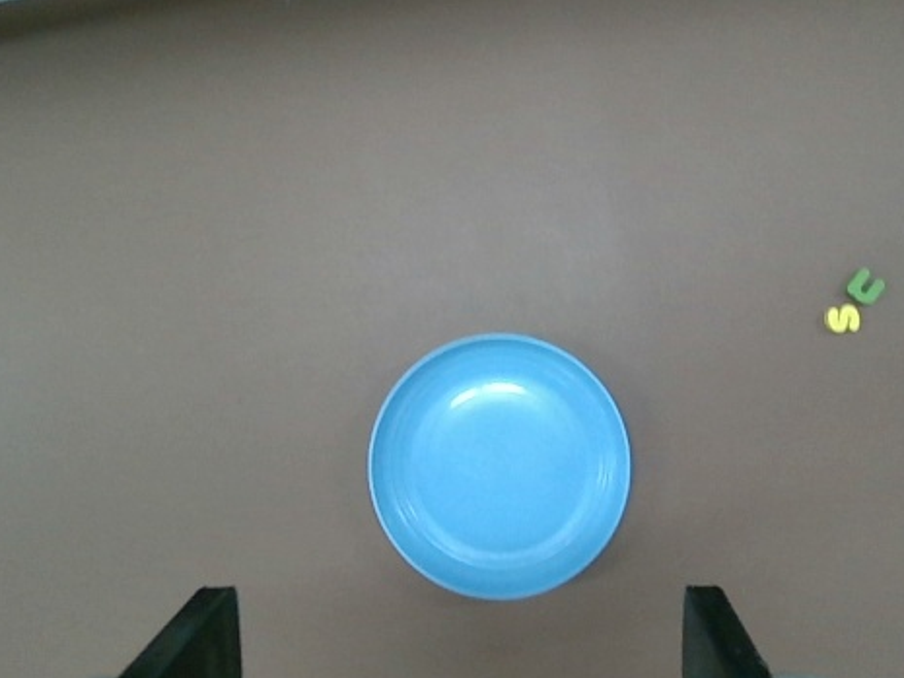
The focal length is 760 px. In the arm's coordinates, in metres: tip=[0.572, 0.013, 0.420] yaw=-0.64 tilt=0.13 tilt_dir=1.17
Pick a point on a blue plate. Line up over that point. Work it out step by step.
Blue plate: at (498, 459)
Where the gripper would land: (517, 420)
Error right in the picture ≈ -0.015 m
Error up in the picture ≈ -0.030 m
Picture right, in the arm's axes = (cos(yaw), sin(yaw)) = (cos(-0.64), sin(-0.64)) = (0.802, -0.597)
Picture up, in the arm's axes = (-sin(yaw), cos(yaw)) = (0.597, 0.802)
Move = error right · picture right + error up · picture up = -0.015 · (0.802, -0.597) + (-0.030) · (0.597, 0.802) = (-0.030, -0.015) m
Target = tip + move = (0.572, 0.013) + (-0.030, -0.015) = (0.542, -0.002) m
Distance to move = √((-0.030)² + (-0.015)²) = 0.034 m
Lined up already (within 0.02 m)? 0.034 ≥ 0.02, so no
